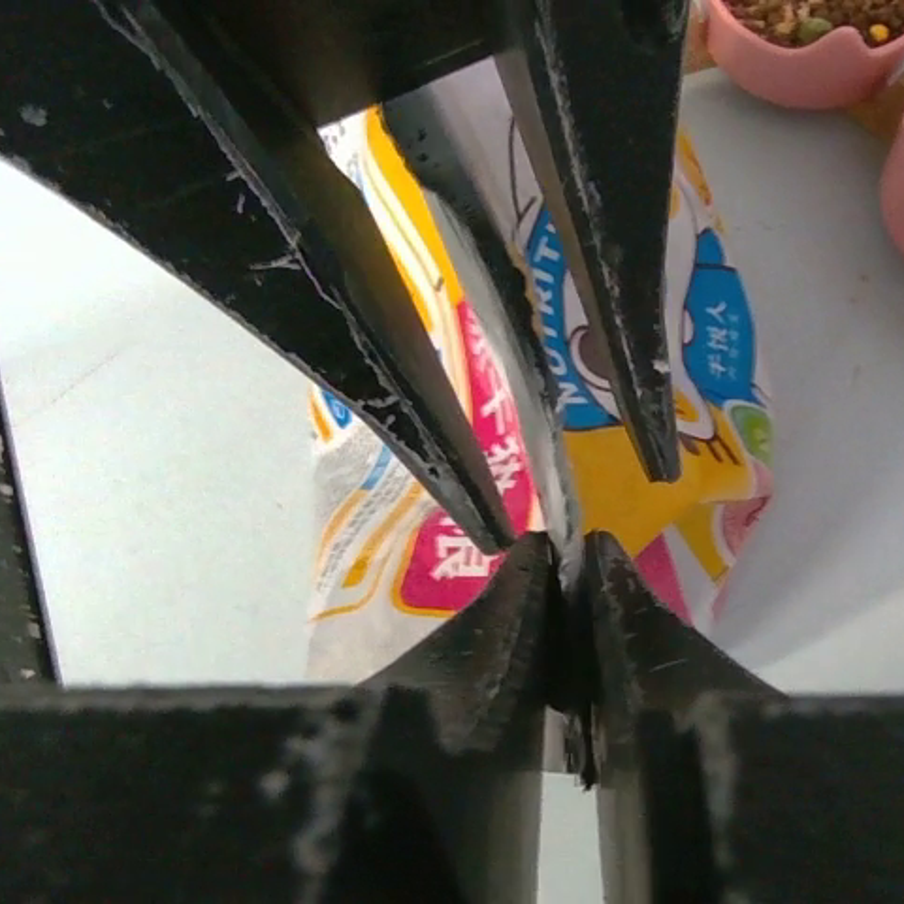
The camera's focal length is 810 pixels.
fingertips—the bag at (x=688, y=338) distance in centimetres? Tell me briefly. Approximately 13.9 cm.
